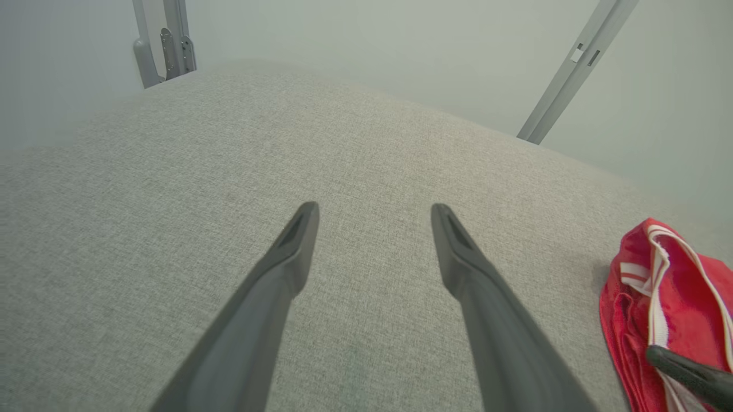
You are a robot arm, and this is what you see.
1. Please tell me the depth of the spot at pixel [142, 211] as seen from the camera.
7.5 inches
2. depth from camera for the spot at pixel [217, 393]
2.1 inches
3. Is the camera closer to the spot at pixel [344, 46] than to the spot at pixel [108, 380]? Reply YES or NO.
NO
4. depth from camera for the spot at pixel [476, 75]
26.9 inches
